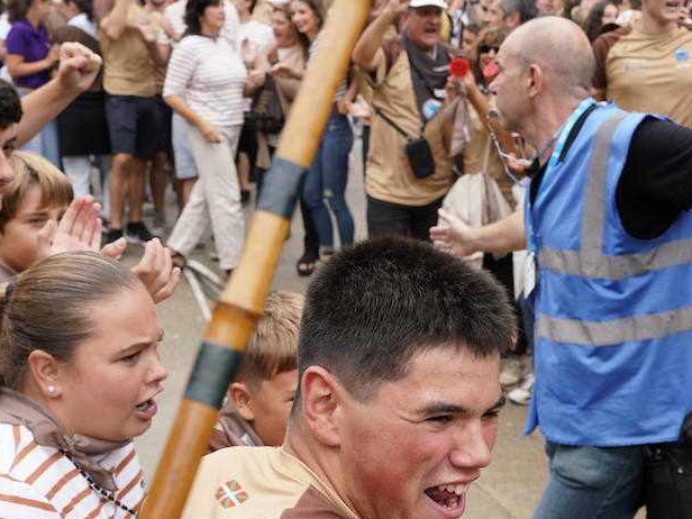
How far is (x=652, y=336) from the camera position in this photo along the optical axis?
2800mm

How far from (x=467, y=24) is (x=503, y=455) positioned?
454 cm

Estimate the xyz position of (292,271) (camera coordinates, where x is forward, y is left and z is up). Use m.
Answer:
(7.63, 0.37, -0.09)

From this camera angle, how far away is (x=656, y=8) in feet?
18.0

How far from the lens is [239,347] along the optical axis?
0.82 m

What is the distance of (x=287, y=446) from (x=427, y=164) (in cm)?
449

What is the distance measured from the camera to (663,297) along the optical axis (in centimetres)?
280

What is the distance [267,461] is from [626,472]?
1.59 meters

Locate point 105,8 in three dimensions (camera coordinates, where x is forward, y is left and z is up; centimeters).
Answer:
(877, 188, 196)

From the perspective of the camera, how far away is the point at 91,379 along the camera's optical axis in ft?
6.19

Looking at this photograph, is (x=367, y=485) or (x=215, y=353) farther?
(x=367, y=485)

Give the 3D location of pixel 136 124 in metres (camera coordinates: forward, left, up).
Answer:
(8.00, 1.51, 0.97)

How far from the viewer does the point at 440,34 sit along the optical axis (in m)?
6.77

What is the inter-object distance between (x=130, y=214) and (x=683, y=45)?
174 inches

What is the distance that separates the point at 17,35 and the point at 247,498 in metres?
7.06

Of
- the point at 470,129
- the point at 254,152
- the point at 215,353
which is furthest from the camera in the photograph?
the point at 254,152

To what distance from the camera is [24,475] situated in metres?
1.71

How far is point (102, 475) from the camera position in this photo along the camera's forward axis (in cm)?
190

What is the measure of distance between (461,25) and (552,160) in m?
5.91

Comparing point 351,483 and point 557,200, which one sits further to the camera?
point 557,200

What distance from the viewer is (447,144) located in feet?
19.9

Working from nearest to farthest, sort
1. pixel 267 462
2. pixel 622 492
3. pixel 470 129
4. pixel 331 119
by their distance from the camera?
pixel 267 462 → pixel 622 492 → pixel 470 129 → pixel 331 119

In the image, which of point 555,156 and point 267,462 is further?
point 555,156
